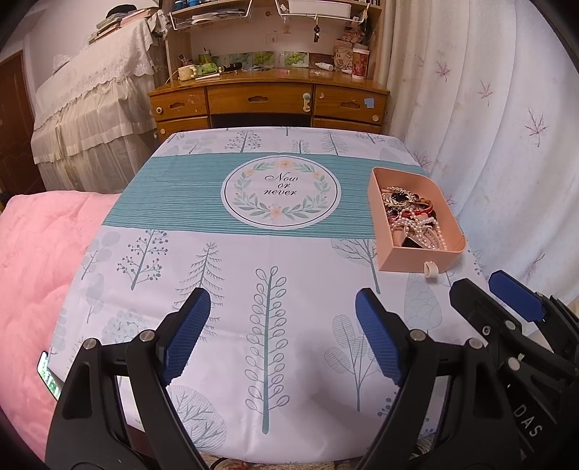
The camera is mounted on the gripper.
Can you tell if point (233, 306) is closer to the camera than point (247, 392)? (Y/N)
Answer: N.
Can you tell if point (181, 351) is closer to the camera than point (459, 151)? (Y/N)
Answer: Y.
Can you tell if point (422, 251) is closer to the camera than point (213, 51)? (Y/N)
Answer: Y.
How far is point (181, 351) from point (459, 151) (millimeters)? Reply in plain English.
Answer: The distance is about 695 millimetres.
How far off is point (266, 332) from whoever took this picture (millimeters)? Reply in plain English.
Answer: The camera is 219 millimetres from point (266, 332).
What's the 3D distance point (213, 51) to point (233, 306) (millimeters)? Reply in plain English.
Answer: Looks like 1626 millimetres.
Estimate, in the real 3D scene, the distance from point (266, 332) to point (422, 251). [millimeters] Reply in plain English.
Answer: Looks like 206 millimetres.
